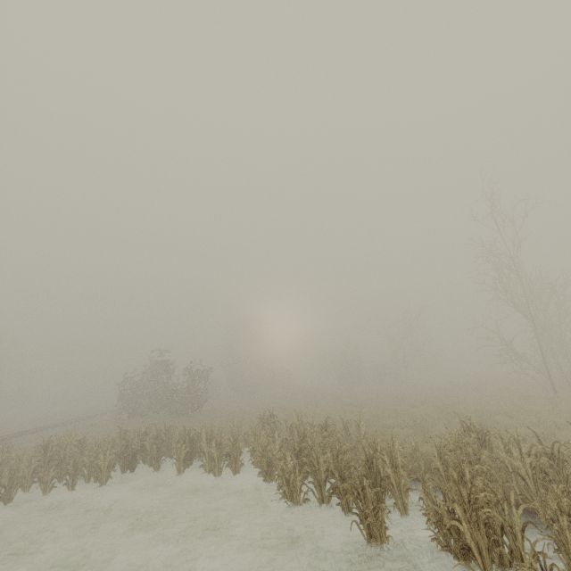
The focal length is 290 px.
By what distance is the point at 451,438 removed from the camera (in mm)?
8414

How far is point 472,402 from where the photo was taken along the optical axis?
19.7m

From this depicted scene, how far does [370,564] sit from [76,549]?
26.9 feet

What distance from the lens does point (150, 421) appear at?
2823 centimetres

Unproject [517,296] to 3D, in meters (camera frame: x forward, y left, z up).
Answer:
(22.45, -18.28, -0.88)

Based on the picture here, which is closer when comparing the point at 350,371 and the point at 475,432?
the point at 475,432

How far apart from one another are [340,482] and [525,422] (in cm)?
1132

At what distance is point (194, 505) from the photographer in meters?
10.2

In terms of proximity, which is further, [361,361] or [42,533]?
[361,361]

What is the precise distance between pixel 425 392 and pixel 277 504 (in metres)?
24.2

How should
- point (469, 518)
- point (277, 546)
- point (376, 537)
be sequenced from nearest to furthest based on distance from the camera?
point (469, 518)
point (376, 537)
point (277, 546)

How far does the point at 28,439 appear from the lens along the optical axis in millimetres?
22984

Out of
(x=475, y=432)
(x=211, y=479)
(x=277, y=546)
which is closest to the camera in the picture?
(x=277, y=546)

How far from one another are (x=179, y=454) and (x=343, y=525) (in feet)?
26.4

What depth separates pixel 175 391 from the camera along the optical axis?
1131 inches

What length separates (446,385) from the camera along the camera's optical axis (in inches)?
1244

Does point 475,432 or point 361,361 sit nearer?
point 475,432

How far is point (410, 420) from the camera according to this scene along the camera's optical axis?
52.6 ft
